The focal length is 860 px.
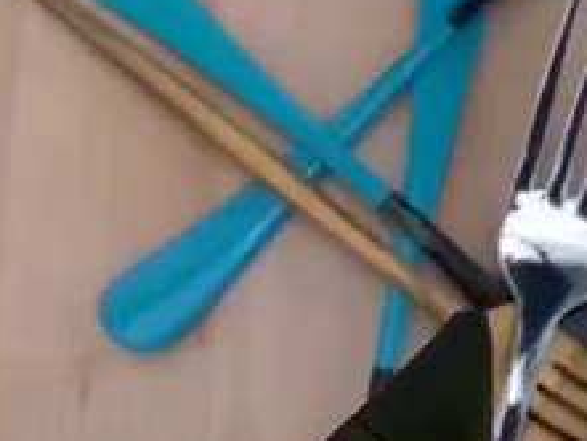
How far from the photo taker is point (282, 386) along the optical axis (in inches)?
6.98

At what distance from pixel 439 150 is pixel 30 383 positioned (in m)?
0.10

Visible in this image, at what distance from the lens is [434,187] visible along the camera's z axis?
0.587 ft

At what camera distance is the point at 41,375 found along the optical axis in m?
0.19

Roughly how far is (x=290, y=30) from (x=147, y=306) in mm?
68

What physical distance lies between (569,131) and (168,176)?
0.286 ft

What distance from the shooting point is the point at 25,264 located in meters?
0.20

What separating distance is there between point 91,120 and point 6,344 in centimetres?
5.0

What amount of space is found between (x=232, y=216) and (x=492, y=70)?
65 millimetres

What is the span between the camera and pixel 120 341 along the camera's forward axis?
184 millimetres

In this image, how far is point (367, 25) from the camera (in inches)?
7.70

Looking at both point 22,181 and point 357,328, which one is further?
point 22,181

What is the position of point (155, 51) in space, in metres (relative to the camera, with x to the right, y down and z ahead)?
(-0.030, -0.038, 0.204)

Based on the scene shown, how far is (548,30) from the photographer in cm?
18.6

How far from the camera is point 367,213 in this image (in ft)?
0.60

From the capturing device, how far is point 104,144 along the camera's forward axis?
0.20 metres

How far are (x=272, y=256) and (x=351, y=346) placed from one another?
0.084 ft

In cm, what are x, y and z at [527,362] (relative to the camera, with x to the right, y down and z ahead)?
(4.5, 2.8, 16.3)

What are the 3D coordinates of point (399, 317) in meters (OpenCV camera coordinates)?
(0.022, 0.019, 0.173)

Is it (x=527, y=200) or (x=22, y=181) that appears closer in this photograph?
(x=527, y=200)
